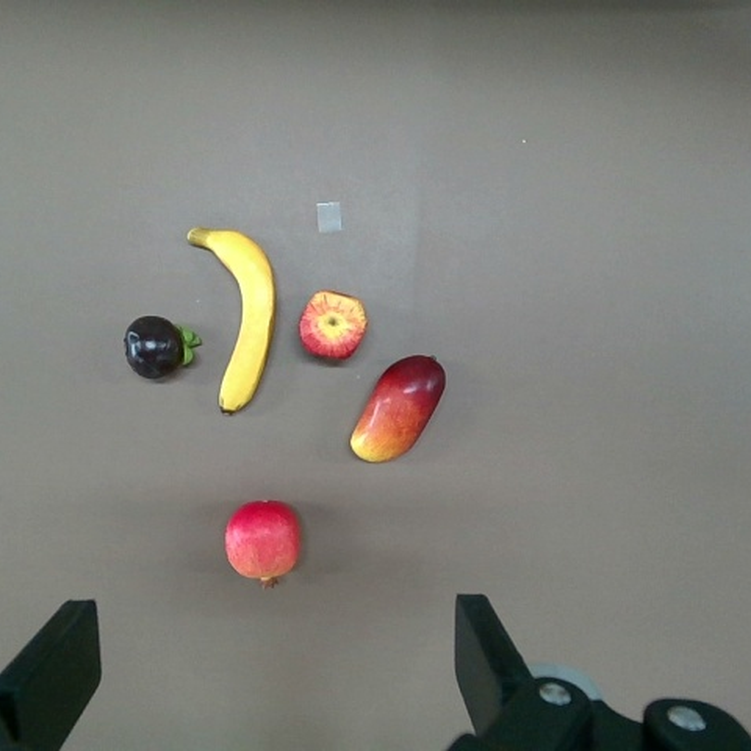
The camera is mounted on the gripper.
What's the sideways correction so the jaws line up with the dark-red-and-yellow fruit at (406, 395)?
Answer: 0.09 metres right
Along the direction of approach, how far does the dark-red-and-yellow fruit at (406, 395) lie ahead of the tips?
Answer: 0.43 metres
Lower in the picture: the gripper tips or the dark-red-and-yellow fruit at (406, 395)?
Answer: the gripper tips
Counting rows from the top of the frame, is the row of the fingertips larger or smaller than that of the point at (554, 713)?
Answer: smaller
